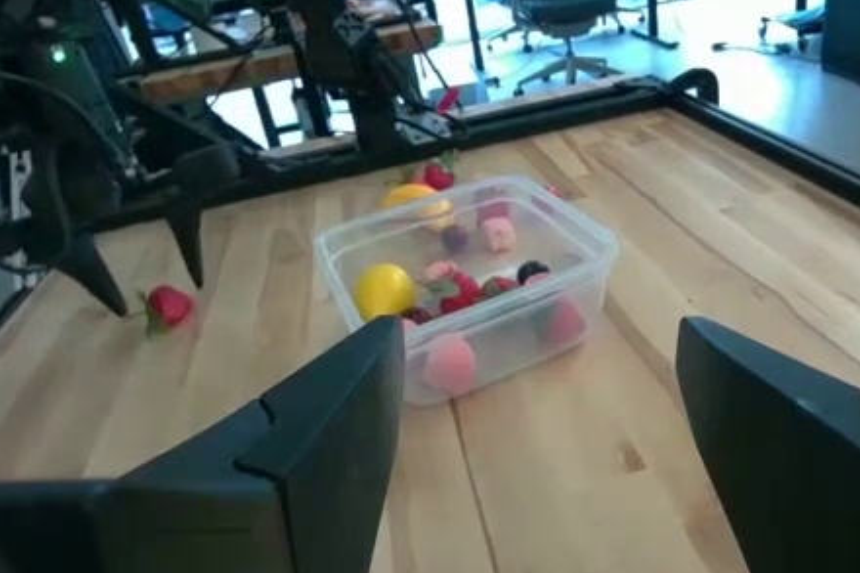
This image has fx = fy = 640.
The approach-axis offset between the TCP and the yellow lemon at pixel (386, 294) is 30 centimetres.
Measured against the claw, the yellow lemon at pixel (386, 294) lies left.
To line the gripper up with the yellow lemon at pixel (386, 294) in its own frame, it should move 9 centimetres to the left and 13 centimetres down.
